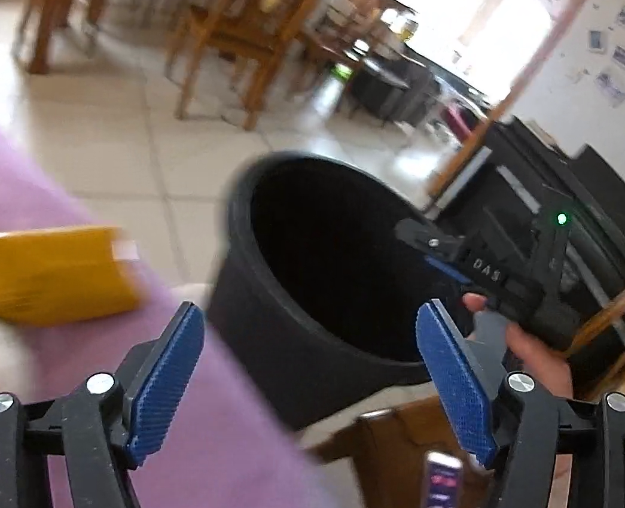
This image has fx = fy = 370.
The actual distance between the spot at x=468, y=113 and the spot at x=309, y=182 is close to 9 feet.
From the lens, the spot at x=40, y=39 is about 4 feet away.
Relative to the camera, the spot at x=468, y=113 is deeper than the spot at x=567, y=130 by 3 feet.
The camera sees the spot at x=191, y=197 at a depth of 5 feet.
